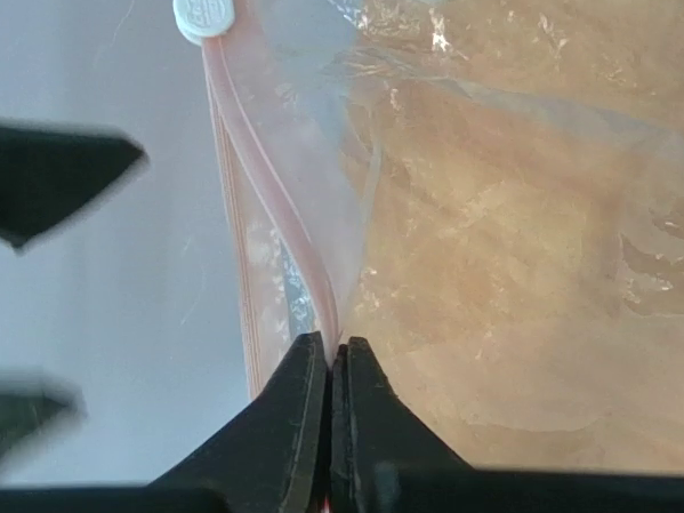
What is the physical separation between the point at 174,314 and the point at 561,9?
0.498 meters

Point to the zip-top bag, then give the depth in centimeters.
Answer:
(672,195), 37.5 centimeters

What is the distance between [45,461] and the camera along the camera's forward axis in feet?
2.474

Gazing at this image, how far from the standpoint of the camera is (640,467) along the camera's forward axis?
0.405 metres

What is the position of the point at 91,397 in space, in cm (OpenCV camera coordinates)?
(-25.7, 14.4, 74.8)

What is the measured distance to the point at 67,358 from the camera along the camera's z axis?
0.719 m

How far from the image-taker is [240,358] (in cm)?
81.3

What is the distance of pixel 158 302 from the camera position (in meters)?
0.734

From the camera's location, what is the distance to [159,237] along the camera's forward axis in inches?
27.62

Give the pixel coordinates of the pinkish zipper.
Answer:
(268, 178)

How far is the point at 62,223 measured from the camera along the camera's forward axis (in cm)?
26.6

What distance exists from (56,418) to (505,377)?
30.6 centimetres

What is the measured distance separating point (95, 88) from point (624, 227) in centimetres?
44.1

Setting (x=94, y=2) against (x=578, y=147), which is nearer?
(x=578, y=147)

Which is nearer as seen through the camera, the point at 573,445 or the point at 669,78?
the point at 669,78

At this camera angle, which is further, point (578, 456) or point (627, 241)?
point (578, 456)

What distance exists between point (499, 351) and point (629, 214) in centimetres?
11.0

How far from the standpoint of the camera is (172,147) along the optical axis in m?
0.669

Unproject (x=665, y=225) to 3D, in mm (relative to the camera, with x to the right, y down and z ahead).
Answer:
(166, -16, 381)

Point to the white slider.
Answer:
(203, 6)
